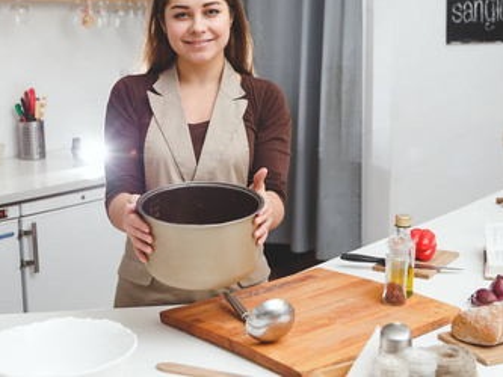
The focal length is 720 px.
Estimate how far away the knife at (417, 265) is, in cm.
179.2
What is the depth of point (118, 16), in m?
3.646
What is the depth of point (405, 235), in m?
1.525
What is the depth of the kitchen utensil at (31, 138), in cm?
334.8
